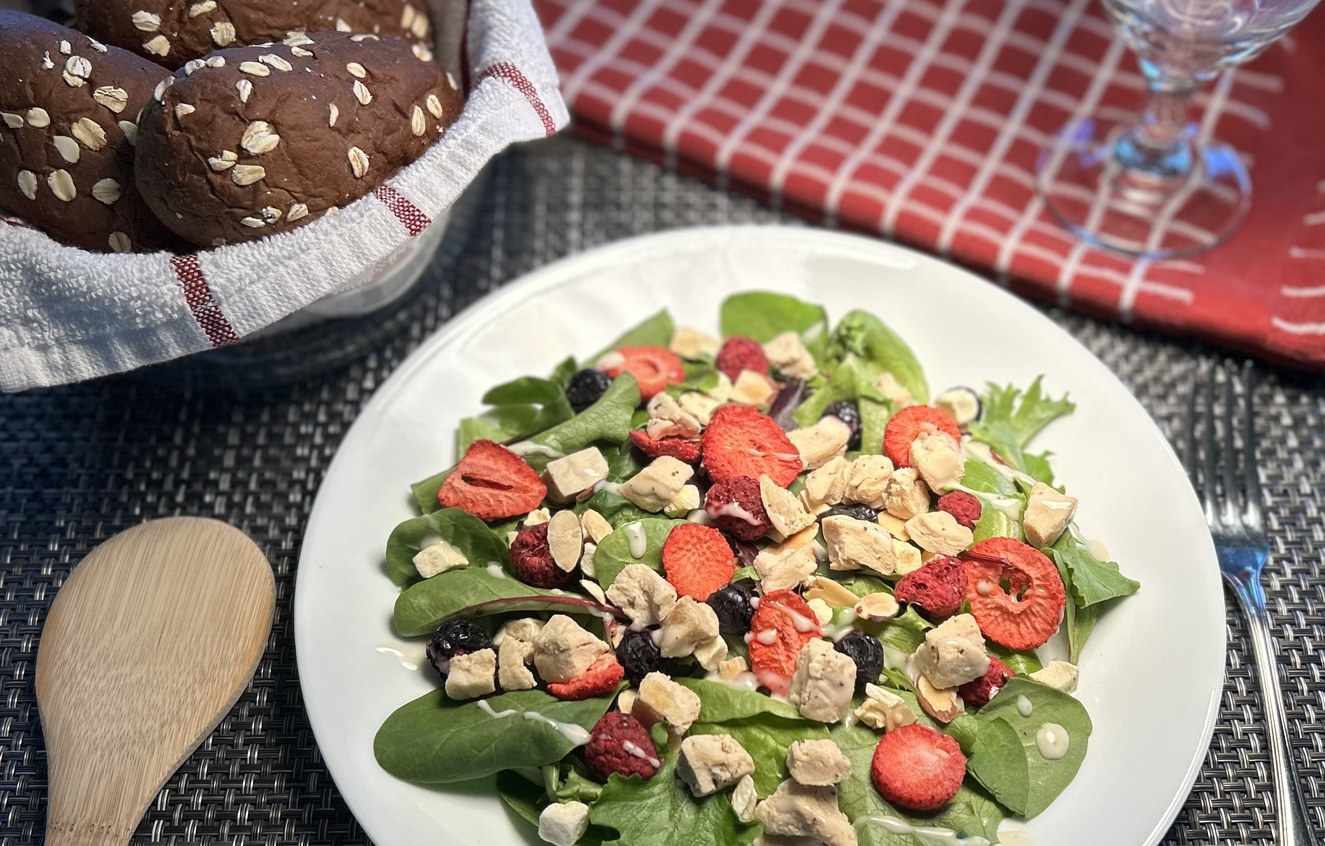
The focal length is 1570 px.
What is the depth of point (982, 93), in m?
0.622
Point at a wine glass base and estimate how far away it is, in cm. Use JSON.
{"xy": [1141, 194], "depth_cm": 57.8}
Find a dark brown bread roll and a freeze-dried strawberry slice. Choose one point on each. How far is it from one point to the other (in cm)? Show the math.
Dark brown bread roll: pixel (288, 133), depth ≈ 42.8 cm
Freeze-dried strawberry slice: pixel (1024, 597), depth ≈ 42.1 cm
Difference across the image ≈ 23.5 cm
Depth difference = 42.8 − 42.1 = 0.7 cm
Straight-line distance = √(difference across the image² + depth difference²) = √(23.5² + 0.7²) = 23.5 cm
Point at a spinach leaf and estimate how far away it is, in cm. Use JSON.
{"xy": [478, 736], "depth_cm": 39.8}
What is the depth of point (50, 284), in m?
0.427
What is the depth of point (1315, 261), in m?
0.548
